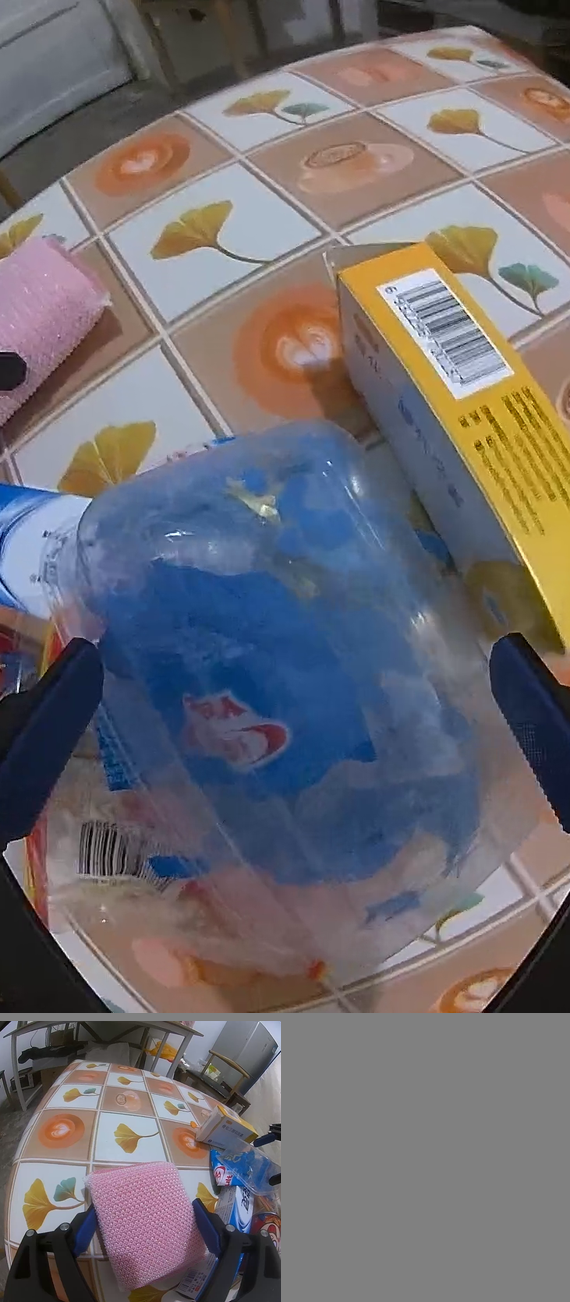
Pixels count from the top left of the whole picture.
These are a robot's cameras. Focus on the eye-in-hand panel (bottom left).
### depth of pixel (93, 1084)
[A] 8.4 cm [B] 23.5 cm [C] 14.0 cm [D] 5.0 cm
B

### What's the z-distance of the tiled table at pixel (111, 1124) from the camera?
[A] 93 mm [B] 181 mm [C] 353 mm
B

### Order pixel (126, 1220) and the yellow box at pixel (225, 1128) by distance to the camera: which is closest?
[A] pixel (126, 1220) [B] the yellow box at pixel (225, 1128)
A

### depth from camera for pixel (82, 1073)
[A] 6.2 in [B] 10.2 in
B

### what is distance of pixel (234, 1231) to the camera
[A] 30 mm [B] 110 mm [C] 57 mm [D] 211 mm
C

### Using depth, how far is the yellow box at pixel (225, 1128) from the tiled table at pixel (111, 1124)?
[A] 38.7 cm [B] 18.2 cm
B

